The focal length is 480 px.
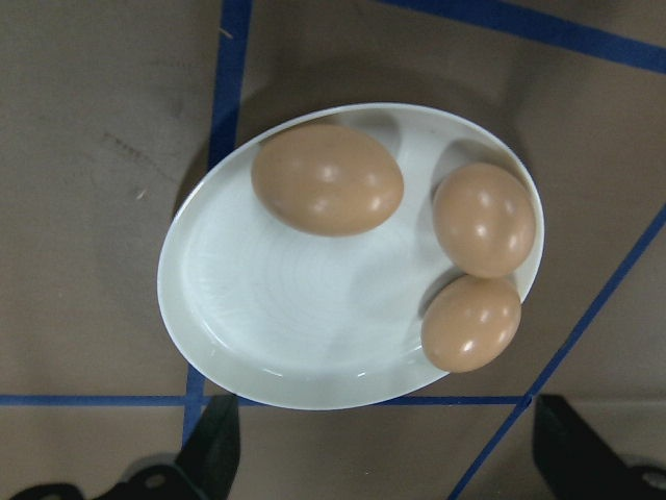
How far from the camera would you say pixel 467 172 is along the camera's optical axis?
0.200m

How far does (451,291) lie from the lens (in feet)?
0.804

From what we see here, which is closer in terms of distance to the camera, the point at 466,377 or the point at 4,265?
the point at 4,265

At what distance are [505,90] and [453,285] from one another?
97 mm

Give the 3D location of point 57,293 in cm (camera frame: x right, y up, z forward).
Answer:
(-13.2, -2.0, 22.7)

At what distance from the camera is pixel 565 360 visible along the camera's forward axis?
0.336 metres

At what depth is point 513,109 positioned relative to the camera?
0.690ft

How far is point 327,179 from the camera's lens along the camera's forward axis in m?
0.174

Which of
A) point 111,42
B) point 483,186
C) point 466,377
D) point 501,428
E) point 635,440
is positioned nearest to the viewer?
point 111,42

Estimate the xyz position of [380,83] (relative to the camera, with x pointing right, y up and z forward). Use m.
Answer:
(0.017, 0.067, 0.192)

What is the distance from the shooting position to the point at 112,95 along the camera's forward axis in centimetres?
17.7

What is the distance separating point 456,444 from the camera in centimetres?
37.9

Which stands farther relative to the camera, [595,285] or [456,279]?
[595,285]

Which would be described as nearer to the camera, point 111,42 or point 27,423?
point 111,42

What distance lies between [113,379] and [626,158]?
0.965ft

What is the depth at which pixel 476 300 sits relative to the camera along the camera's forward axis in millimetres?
234

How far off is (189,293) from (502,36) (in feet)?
0.578

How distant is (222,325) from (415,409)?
16.4 cm

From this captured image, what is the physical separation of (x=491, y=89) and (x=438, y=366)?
14.0cm

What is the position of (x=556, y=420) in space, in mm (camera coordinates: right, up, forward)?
(57, -44, 124)

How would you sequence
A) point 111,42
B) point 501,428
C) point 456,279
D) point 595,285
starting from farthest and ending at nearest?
point 501,428, point 595,285, point 456,279, point 111,42

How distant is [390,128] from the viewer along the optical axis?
0.198 m

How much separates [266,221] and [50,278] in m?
0.104
